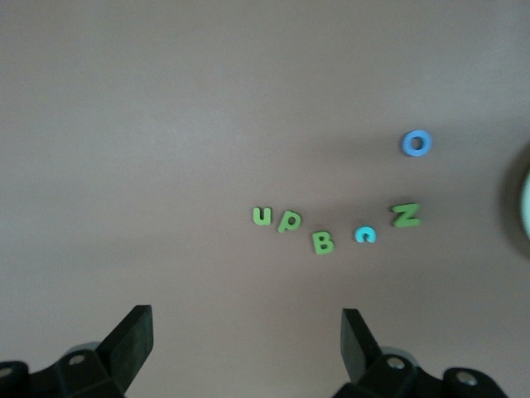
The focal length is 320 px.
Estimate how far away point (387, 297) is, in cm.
47.0
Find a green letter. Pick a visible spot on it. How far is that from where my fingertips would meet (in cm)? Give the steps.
Where the fingertips would meet: pixel (247, 324), depth ≈ 16.4 cm
Green letter: pixel (323, 242), depth ≈ 44.9 cm
Ahead = object depth - fingertip depth = 44.9 - 16.4 = 28.5 cm
Right of the fingertips ≈ 8.8 cm
Down from the fingertips ≈ -0.6 cm
Straight-line distance = √(ahead² + right² + down²) = √(28.5² + 8.8² + (-0.6)²) = 29.8 cm
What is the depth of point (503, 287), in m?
0.46
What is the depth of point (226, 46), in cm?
41.7
